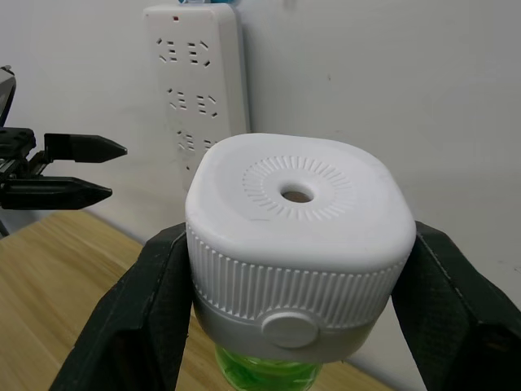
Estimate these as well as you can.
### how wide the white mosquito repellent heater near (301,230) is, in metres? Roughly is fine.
about 0.05 m

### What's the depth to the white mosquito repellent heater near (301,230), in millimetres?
about 68 mm

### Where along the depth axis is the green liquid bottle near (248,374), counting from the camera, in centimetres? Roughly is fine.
about 9 cm

